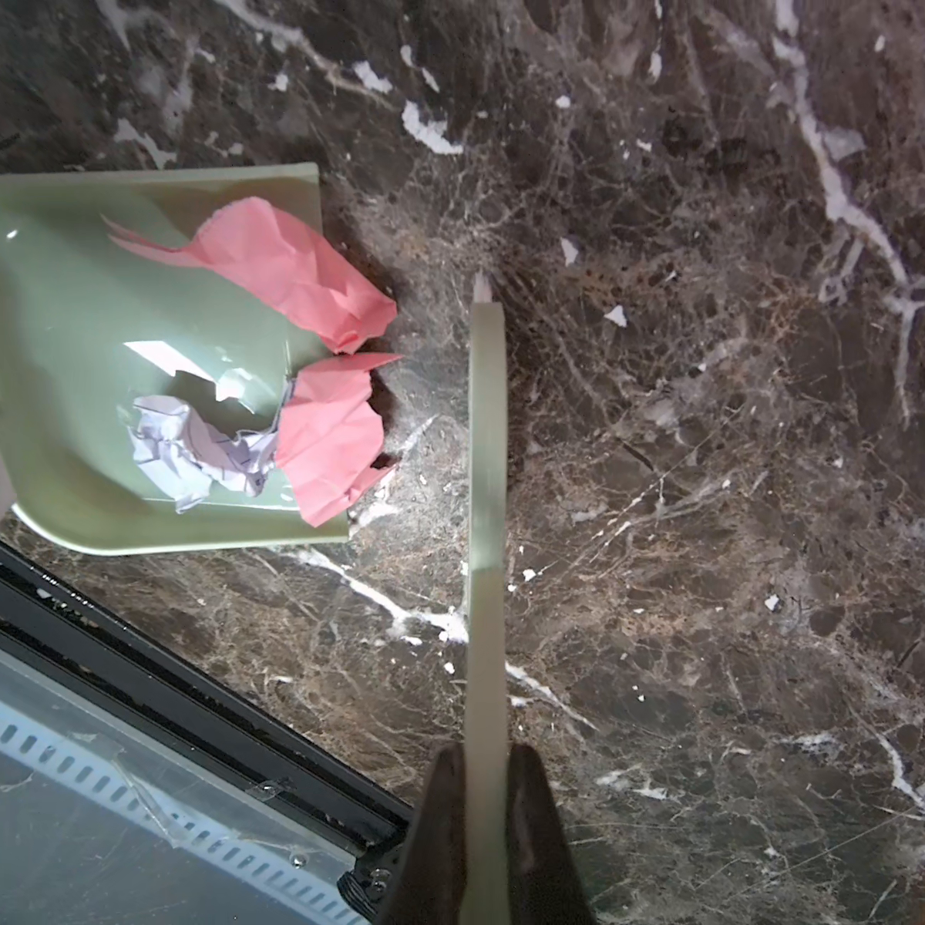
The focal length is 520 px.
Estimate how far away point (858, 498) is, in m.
0.220
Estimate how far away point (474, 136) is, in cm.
16.8
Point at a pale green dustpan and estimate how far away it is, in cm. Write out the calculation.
Pixel: (41, 303)
Edge pixels: (114, 172), (137, 552)
Size in pixels = √((137 − 114)² + (552 − 172)²) = 381 px
Real size ≈ 13.3 cm
Distance from the camera = focal length × real size ÷ size in pixels = 520 × 13.3 ÷ 381 = 18.2 cm
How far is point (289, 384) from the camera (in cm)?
19.6
